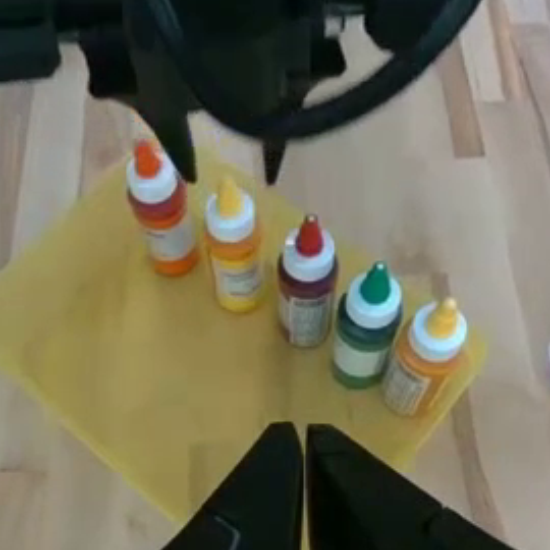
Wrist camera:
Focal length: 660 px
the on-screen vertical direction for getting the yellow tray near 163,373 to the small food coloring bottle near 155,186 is up
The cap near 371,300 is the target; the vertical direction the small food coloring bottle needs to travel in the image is down.
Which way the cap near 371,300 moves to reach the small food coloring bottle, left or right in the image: left.
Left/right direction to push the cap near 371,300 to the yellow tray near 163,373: left.
